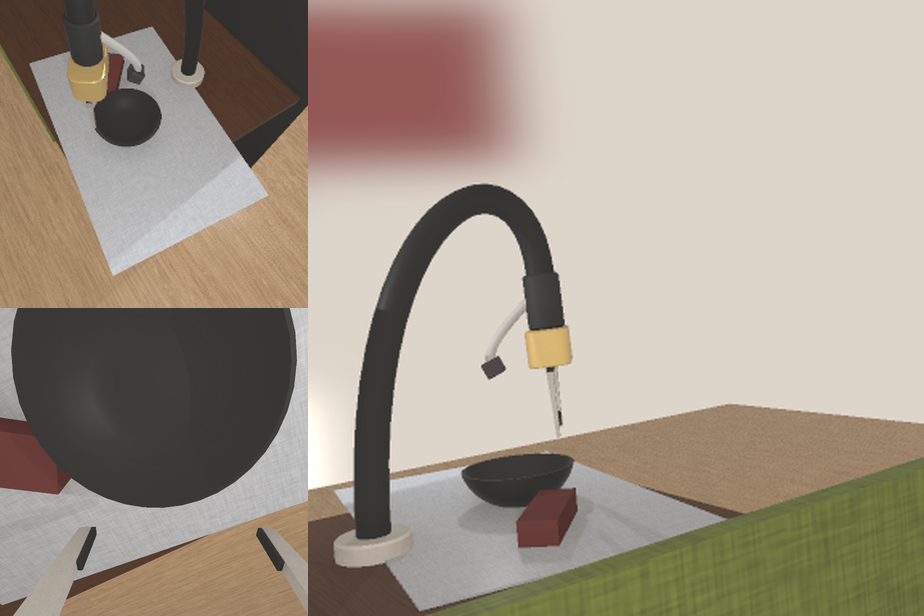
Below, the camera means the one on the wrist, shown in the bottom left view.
quick check: the block located at (4, 456) or the surface at (204, 561) closer to cam?
Answer: The block located at (4, 456).
Estimate depth: the surface at (66, 389).
Answer: 15.0 cm.
camera distance: the surface at (19, 547) less than the surface at (242, 394)? True or false?
Answer: False.
Give me the depth of the bowl located at (154, 394).
Answer: 16.7 cm.
